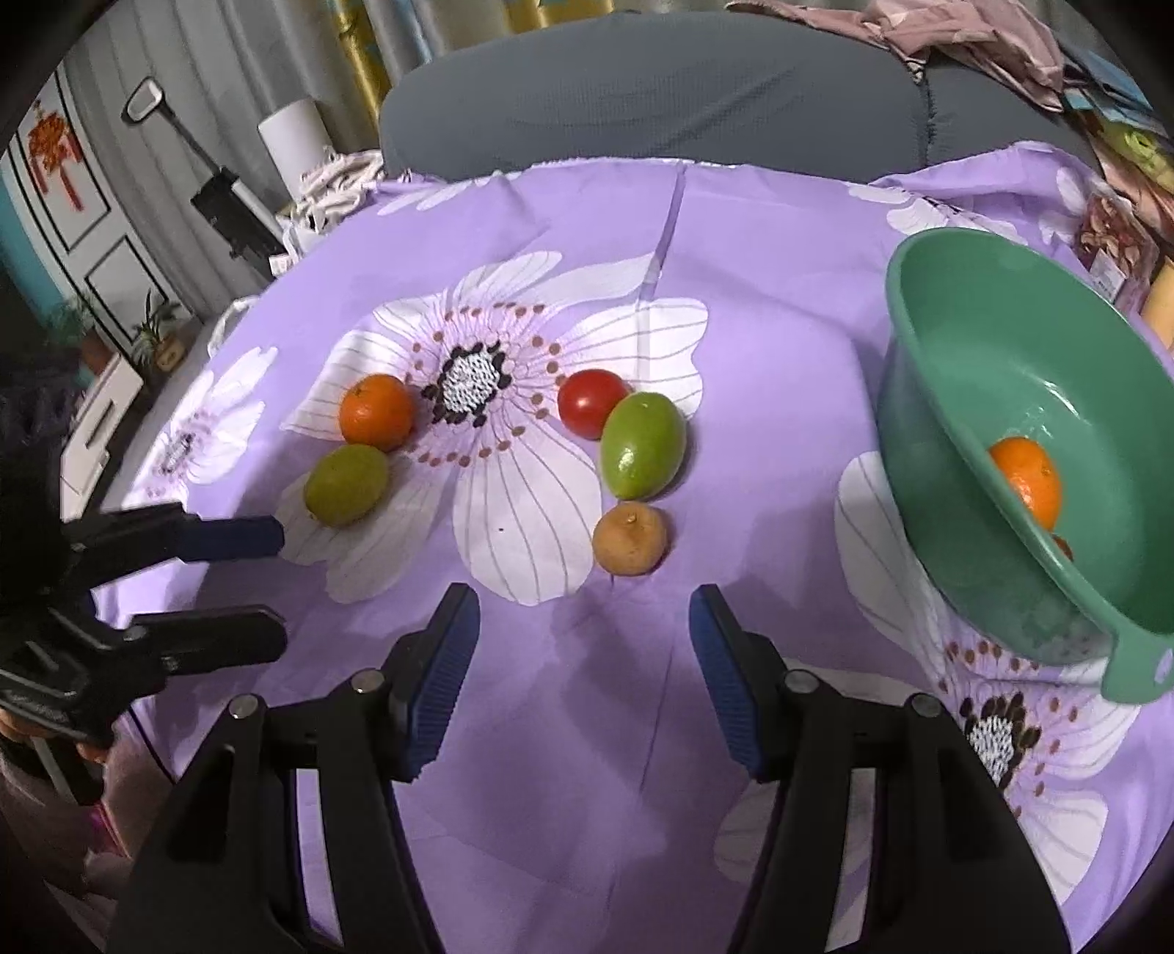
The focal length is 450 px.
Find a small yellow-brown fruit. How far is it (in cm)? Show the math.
Position in the image: (629, 541)
Edges: (593, 538), (667, 538)
Size in the image = 667 - 593 = 74 px
Physical size ≈ 2.6 cm
Distance from the camera = focal length * physical size / size in the image = 450 * 2.6 / 74 = 15.8 cm
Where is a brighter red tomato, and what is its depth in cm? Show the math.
Position in the image: (588, 395)
Edges: (569, 429), (606, 370)
Size in the image = sqrt((606 - 569)^2 + (429 - 370)^2) = 70 px
Physical size ≈ 3.0 cm
Distance from the camera = focal length * physical size / size in the image = 450 * 3.0 / 70 = 19.3 cm
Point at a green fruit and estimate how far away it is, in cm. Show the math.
Position in the image: (642, 445)
Edges: (600, 446), (685, 446)
Size in the image = 685 - 600 = 85 px
Physical size ≈ 3.2 cm
Distance from the camera = focal length * physical size / size in the image = 450 * 3.2 / 85 = 16.9 cm
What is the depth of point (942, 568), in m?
0.11
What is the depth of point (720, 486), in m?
0.16
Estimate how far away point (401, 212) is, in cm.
44.1
